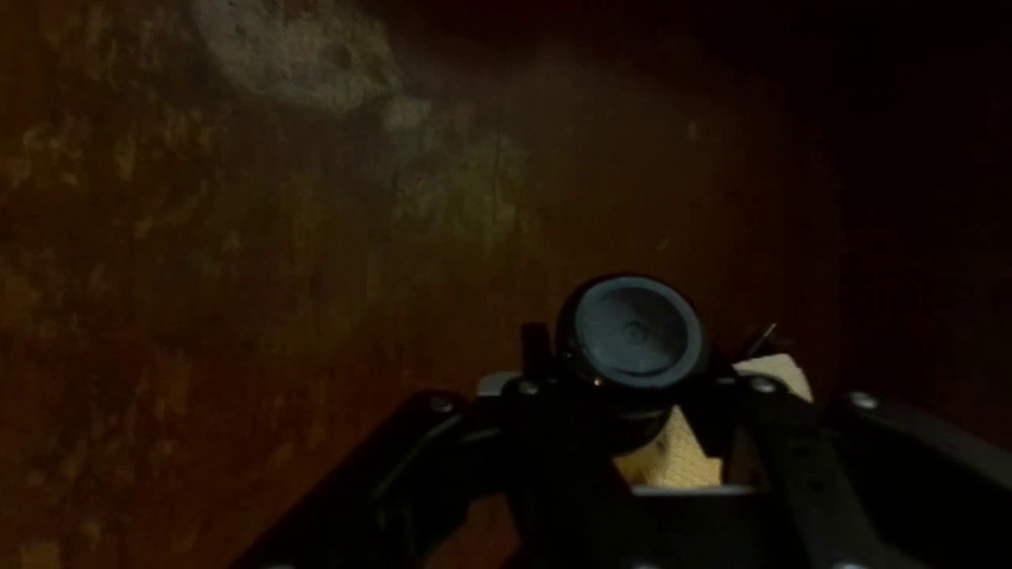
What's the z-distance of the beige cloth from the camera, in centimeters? 28.3 centimetres
